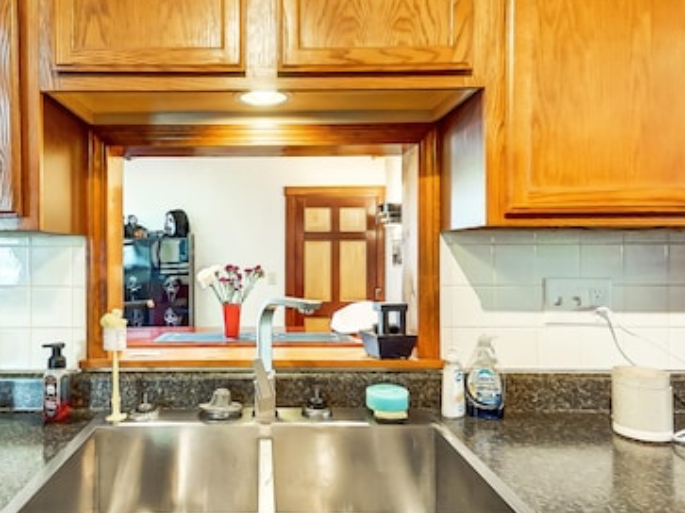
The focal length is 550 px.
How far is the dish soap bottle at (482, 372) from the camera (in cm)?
131.5
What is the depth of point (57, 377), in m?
1.296
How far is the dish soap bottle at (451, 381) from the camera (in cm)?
131.2
